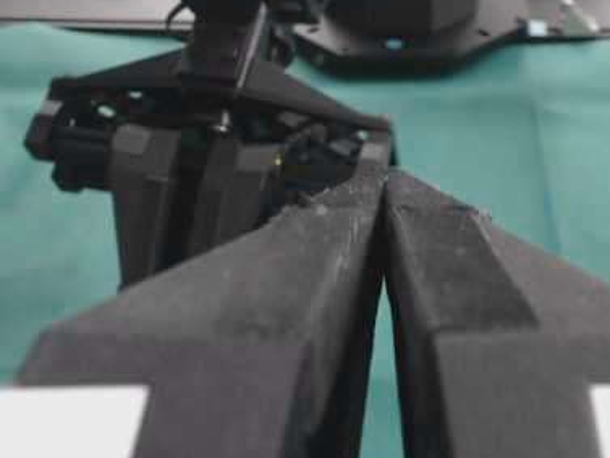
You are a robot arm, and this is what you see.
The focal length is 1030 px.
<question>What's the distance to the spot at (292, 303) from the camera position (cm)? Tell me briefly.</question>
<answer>7.0 cm from the camera.</answer>
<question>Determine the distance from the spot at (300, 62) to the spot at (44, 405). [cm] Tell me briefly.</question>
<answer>Roughly 61.1 cm in a straight line.</answer>
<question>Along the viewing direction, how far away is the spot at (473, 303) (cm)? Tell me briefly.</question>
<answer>Depth: 6.9 cm.</answer>
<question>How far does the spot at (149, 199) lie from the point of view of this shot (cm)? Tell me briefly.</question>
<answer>I'd estimate 33.5 cm.</answer>
